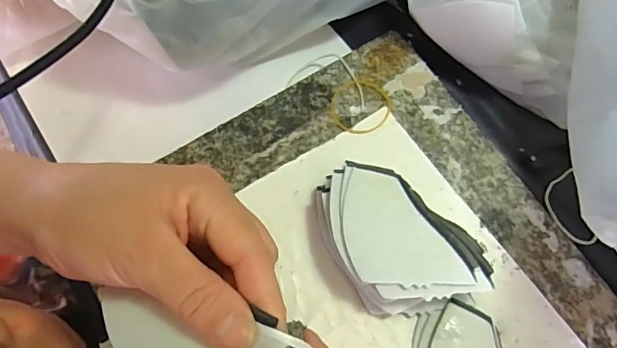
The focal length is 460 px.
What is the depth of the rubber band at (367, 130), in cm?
35.9
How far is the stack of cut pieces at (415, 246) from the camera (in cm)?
30.4
